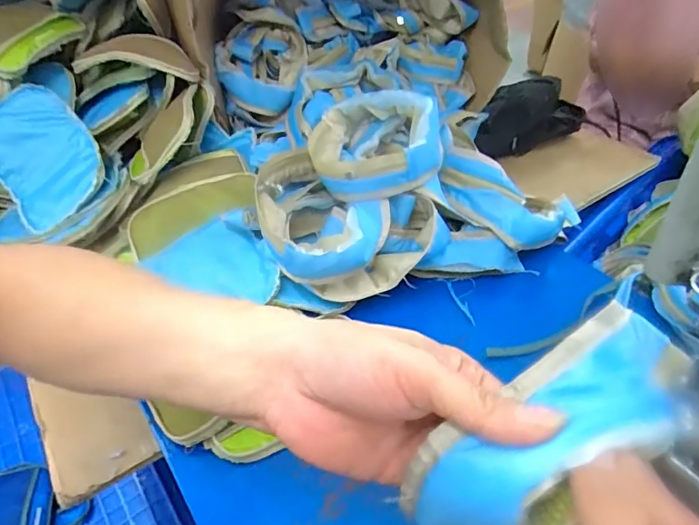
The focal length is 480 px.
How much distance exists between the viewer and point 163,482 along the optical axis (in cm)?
78.4

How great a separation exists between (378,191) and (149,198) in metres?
0.310

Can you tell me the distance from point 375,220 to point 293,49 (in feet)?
1.769

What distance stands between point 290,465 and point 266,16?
809 mm

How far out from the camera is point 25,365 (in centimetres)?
29.2

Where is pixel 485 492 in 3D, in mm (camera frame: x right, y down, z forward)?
(56, 95, 198)

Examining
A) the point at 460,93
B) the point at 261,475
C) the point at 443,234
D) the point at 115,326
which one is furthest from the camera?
the point at 460,93

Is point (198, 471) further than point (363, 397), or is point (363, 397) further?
point (198, 471)

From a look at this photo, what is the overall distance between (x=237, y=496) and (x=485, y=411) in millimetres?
337

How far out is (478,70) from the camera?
950 millimetres

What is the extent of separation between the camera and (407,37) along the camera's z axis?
1035mm

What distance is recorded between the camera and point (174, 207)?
25.64 inches

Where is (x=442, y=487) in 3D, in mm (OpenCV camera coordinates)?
(41, 98, 211)

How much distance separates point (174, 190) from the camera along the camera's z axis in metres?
0.635

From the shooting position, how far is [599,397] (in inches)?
7.93

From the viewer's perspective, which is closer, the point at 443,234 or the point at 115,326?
the point at 115,326

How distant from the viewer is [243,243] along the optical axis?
61.4 centimetres

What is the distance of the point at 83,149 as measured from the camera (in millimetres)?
669

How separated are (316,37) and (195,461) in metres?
0.809

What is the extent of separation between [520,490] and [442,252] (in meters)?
0.440

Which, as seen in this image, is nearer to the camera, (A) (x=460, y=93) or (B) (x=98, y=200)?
(B) (x=98, y=200)

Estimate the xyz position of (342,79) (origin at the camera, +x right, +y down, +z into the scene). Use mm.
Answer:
(-12, -312, 825)

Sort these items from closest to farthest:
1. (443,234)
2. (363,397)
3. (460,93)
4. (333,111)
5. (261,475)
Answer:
(363,397)
(261,475)
(443,234)
(333,111)
(460,93)
